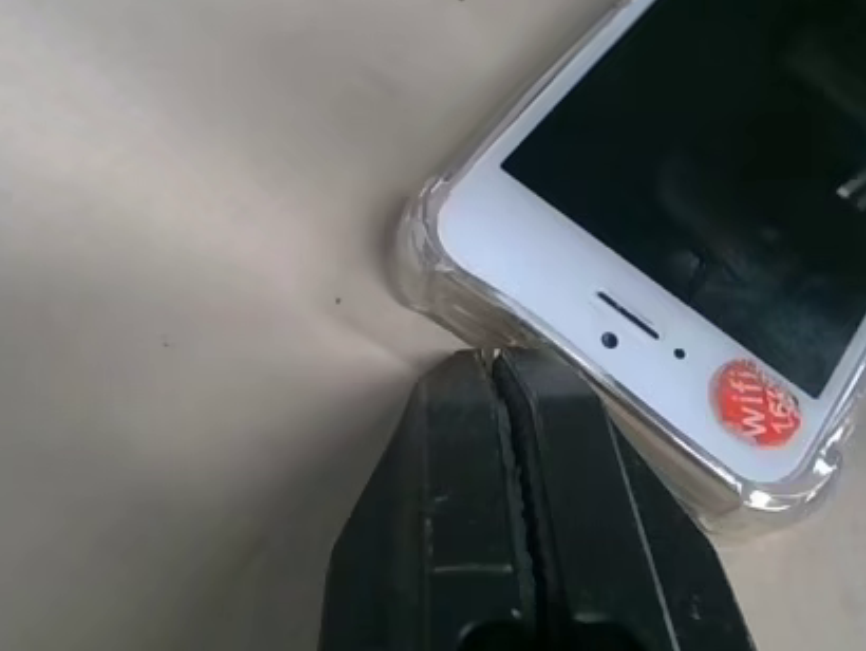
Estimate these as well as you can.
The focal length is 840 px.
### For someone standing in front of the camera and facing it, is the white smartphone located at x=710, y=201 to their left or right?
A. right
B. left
B. left

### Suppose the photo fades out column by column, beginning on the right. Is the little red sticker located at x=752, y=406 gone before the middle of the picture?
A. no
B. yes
B. yes

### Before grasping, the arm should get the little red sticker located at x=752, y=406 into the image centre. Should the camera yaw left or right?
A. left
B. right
B. right

